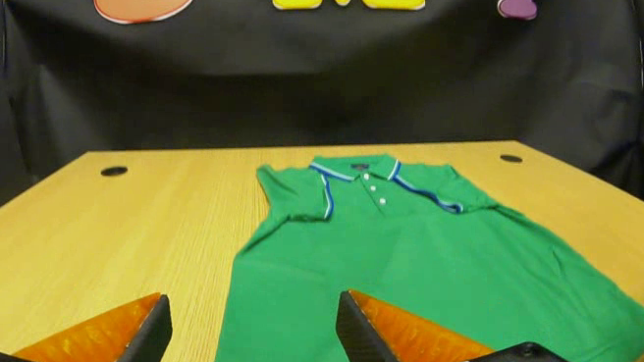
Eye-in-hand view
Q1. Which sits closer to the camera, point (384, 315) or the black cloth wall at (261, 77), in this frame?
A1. Point (384, 315).

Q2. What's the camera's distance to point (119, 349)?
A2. 0.079 m.

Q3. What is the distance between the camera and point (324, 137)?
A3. 0.731 m.

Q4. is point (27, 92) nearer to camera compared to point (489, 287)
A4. Nope.

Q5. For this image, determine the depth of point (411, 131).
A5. 0.759 m.

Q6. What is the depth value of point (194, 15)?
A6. 0.538 m.

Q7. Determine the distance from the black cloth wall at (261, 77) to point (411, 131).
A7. 0.395 m.

